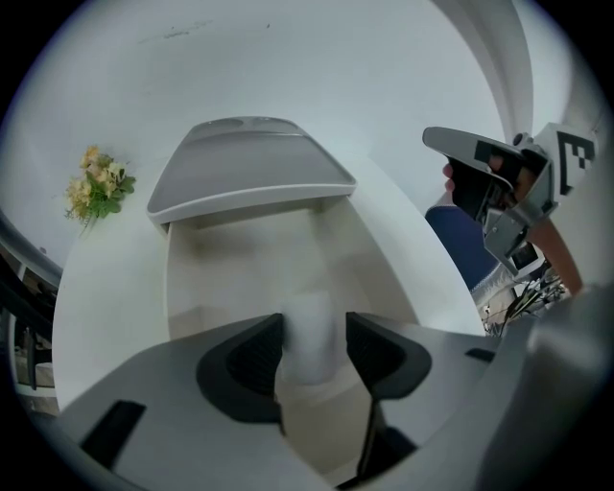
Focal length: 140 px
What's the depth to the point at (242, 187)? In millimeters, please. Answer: 104 millimeters
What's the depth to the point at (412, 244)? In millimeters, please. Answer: 232 millimeters
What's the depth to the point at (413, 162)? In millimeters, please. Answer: 491 millimeters
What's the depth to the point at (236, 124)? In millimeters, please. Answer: 191 millimeters
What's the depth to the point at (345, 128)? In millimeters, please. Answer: 340 millimeters
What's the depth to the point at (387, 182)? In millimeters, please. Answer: 344 millimeters
